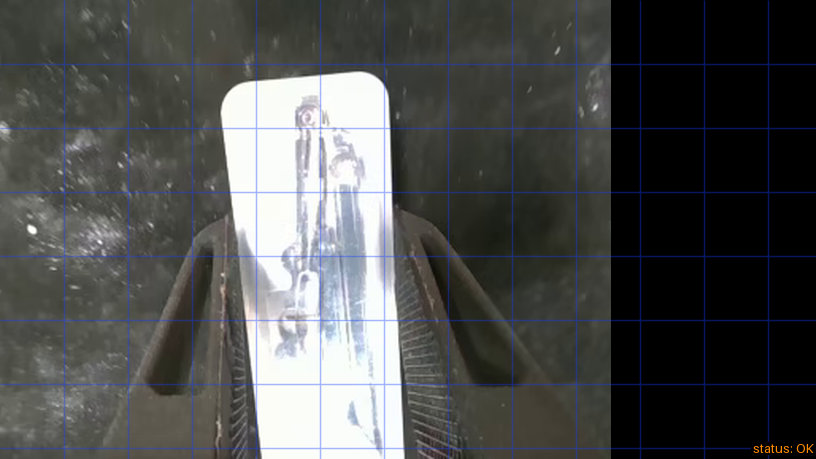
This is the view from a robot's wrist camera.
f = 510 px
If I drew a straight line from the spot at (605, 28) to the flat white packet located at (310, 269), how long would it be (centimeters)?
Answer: Approx. 9.1cm
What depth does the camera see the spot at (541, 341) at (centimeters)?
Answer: Approx. 14.1cm
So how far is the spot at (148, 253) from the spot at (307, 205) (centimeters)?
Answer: Approx. 4.2cm
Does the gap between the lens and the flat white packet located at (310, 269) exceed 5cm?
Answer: Yes
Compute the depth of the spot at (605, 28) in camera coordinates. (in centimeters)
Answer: Approx. 12.8cm
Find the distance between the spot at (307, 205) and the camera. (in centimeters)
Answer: Approx. 11.6cm
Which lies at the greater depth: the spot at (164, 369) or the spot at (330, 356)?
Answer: The spot at (330, 356)
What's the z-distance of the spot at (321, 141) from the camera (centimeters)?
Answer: Approx. 11.5cm
